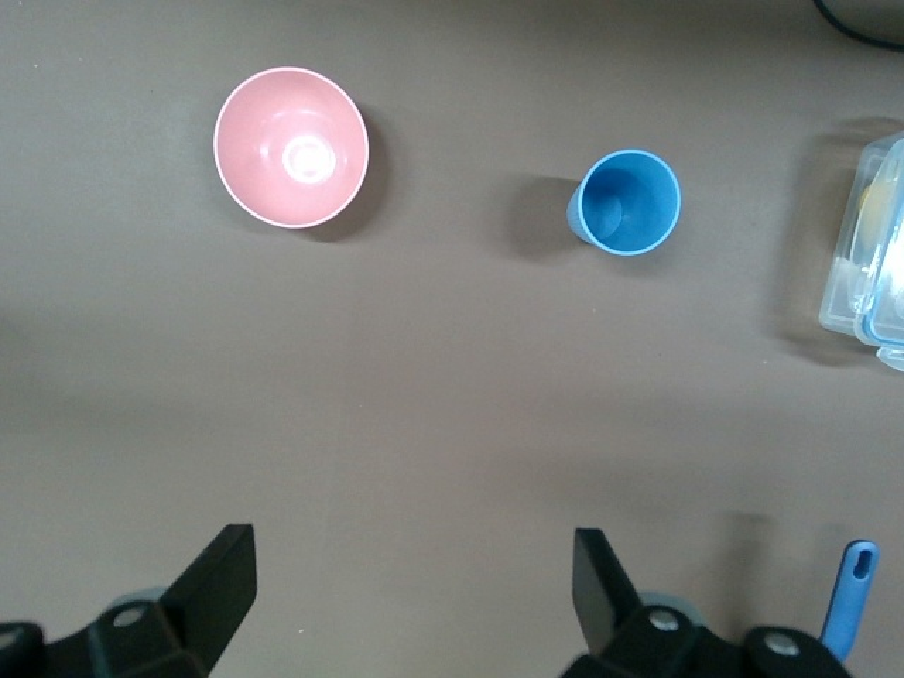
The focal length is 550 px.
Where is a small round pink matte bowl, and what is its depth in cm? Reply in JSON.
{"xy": [290, 134], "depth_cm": 51.3}
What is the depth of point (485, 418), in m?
0.573
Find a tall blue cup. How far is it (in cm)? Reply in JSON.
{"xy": [626, 204], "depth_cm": 52.9}
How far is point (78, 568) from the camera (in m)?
0.590
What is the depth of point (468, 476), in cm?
58.3
